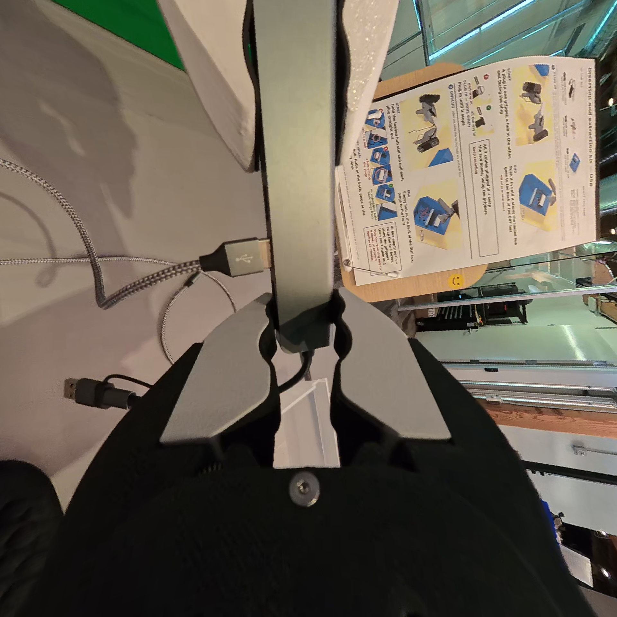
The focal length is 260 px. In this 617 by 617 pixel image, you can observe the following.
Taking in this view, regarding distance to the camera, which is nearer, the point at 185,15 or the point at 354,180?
the point at 185,15

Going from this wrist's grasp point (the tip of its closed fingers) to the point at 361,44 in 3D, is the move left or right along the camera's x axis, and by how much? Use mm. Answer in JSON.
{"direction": "right", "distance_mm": 19}

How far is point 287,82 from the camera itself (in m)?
0.083

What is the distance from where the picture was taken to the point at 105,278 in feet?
0.880

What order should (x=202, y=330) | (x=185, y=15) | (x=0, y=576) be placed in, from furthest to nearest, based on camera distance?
1. (x=202, y=330)
2. (x=0, y=576)
3. (x=185, y=15)

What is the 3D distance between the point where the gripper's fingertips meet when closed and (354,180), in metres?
0.359

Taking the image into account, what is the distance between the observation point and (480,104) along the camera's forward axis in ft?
1.252

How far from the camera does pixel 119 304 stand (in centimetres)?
27.7

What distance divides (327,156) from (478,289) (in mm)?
5847

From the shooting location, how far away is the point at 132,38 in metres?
0.301

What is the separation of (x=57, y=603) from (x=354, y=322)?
0.311 ft

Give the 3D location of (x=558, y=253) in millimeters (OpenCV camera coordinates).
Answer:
(3868, -846, 3997)

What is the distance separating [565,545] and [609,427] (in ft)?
15.415

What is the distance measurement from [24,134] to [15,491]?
0.294 m

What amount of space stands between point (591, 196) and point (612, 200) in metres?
5.280

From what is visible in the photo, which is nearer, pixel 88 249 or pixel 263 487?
pixel 263 487

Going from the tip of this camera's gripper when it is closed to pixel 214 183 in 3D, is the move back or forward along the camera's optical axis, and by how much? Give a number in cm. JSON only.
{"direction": "forward", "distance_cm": 24.9}

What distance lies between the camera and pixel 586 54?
3.770 meters

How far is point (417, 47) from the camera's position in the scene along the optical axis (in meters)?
3.689

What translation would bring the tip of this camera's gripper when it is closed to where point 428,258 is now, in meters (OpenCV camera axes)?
(0.201, -0.076, 0.285)

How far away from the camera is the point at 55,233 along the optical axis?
239 millimetres

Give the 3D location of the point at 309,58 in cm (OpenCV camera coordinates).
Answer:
(0.0, -7.9, 8.2)

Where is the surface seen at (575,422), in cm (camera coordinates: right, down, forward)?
(224.8, 96.3, 218.3)

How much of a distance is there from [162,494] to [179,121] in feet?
1.465

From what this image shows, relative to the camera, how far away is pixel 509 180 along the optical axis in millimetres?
394

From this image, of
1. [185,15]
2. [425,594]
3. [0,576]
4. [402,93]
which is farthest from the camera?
[402,93]

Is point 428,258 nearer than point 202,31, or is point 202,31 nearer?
point 202,31
